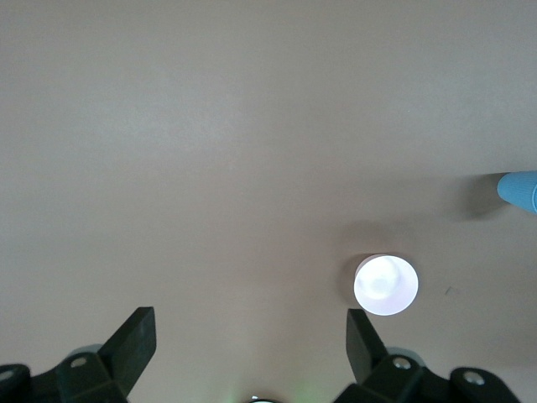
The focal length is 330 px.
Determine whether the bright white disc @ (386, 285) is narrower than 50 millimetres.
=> no
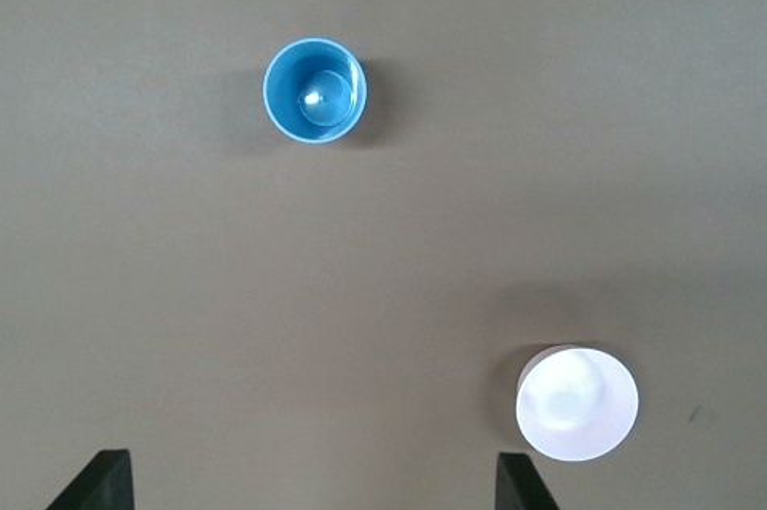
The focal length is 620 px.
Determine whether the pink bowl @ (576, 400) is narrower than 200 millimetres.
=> yes
